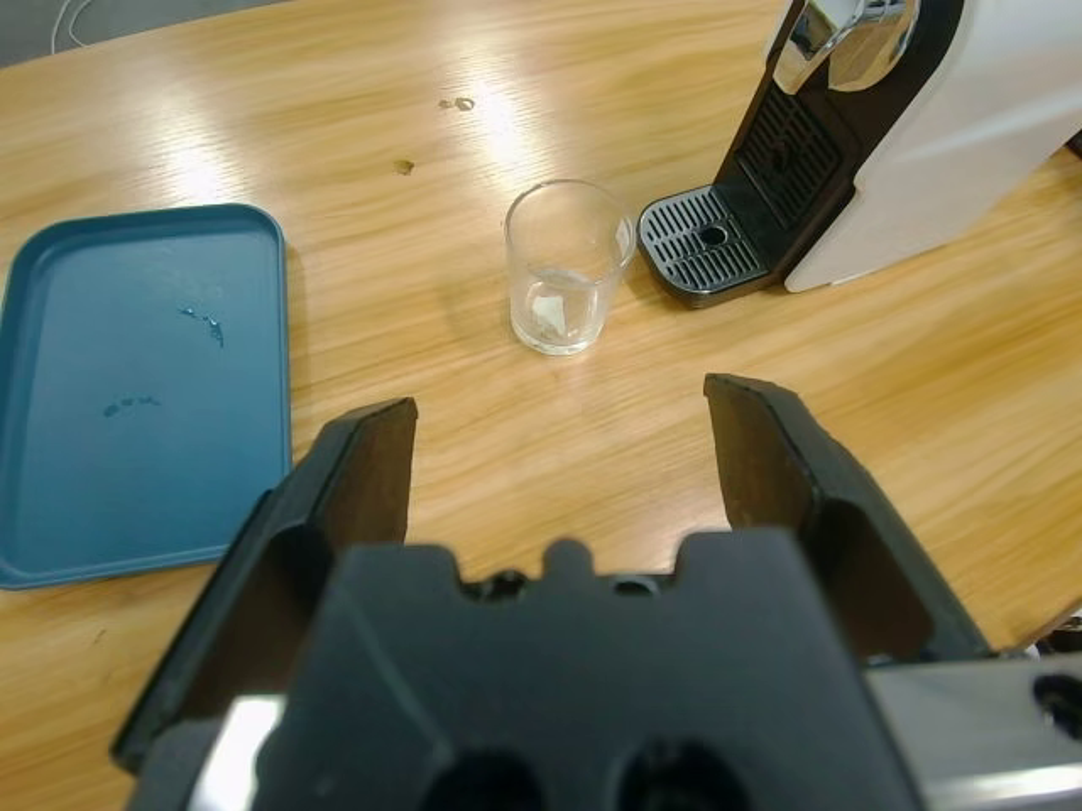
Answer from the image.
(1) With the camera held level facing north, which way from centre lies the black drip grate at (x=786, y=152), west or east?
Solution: east
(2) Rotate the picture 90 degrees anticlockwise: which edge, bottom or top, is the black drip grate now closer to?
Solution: top
